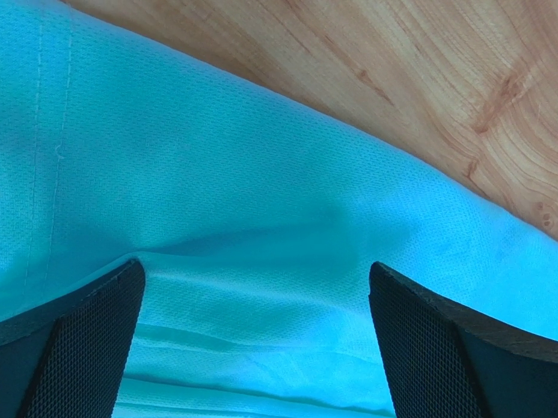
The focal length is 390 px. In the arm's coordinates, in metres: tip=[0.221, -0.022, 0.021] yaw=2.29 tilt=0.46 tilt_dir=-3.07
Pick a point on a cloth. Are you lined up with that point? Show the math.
Cloth: pixel (114, 154)
Spot straight below the gripper: (249, 257)
Offset right in the image: about -0.043 m
Offset up in the image: about 0.046 m
Image right, in the arm's axes = (cos(yaw), sin(yaw)) = (cos(2.29), sin(2.29)) = (-0.659, 0.752)
Image up, in the arm's axes = (-sin(yaw), cos(yaw)) = (-0.752, -0.659)
Move = offset right * image right + offset up * image up = -0.043 * (-0.659, 0.752) + 0.046 * (-0.752, -0.659) = (-0.006, -0.063) m
Goal = tip + move = (0.221, -0.022) + (-0.006, -0.063) = (0.215, -0.085) m
Length of the move = sqrt((-0.006)^2 + (-0.063)^2) = 0.063 m
Lined up (within 0.02 m)? 0.063 >= 0.02, so no
